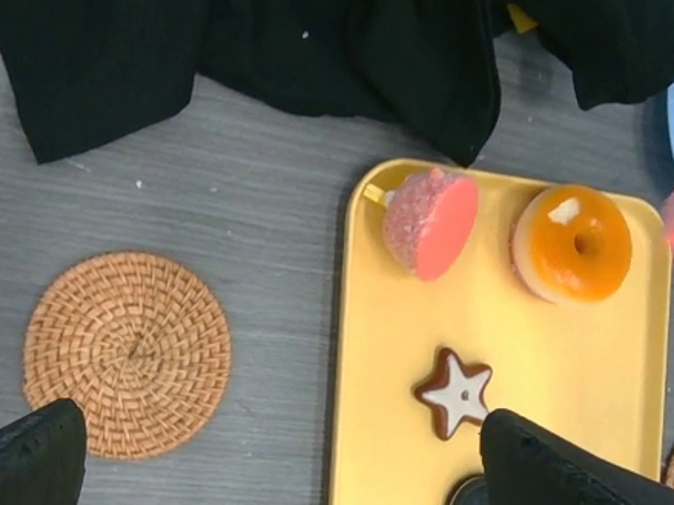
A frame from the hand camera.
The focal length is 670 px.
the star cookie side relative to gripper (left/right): Right
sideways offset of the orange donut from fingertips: 15.7 centimetres right
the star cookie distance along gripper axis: 12.9 centimetres
